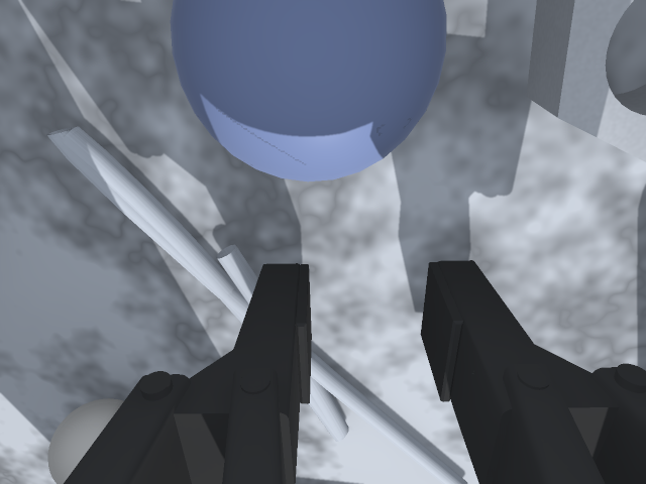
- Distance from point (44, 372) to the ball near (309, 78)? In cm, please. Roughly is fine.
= 14
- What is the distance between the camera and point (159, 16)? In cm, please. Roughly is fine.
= 8
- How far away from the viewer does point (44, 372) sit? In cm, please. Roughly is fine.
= 14
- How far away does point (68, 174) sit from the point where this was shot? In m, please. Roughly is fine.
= 0.10
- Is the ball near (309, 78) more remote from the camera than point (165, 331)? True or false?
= False
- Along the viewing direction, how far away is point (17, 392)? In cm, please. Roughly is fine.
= 15
